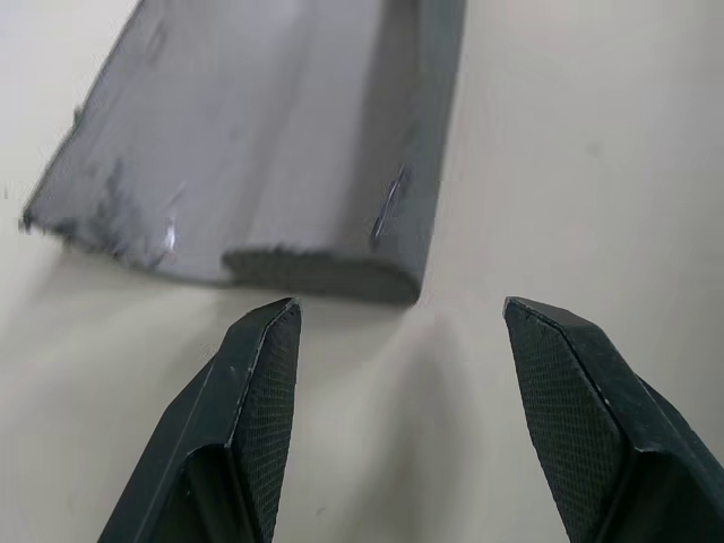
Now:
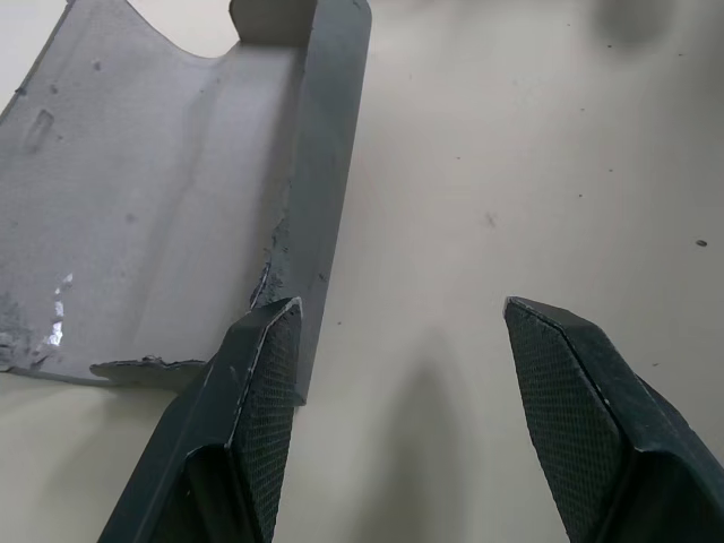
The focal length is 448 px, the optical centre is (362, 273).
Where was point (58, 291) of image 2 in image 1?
[172, 196]
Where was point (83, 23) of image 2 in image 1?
out of view
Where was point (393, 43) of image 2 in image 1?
out of view
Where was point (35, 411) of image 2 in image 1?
[151, 307]
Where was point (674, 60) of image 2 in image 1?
out of view
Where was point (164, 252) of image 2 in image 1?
[269, 165]
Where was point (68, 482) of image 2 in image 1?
[186, 371]
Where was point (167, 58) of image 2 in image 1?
out of view
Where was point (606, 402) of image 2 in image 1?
on the gripper
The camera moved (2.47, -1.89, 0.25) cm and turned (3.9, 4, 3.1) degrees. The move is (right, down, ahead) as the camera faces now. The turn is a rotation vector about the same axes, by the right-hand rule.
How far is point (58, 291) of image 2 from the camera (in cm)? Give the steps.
In image 1: (172, 196)
Lens distortion: small
Without the rotation = (172, 196) rotated by (-3.9, -4, -3.1) degrees = (133, 237)
Shift in x = 133 - 58 = 75 px
Pixels from centre = 133 - 362 = -229 px
Depth = (focal length · move right - pixels from centre · move ahead) / shift = (448 · 2.47 - (-229) · 0.25) / 75 = (1106.56 - (-57.25)) / 75 = 1163.81 / 75 = 15.5 cm
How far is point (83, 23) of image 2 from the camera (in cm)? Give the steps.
In image 1: out of view, so can't triangulate
Estimated depth ≈ 16.5 cm
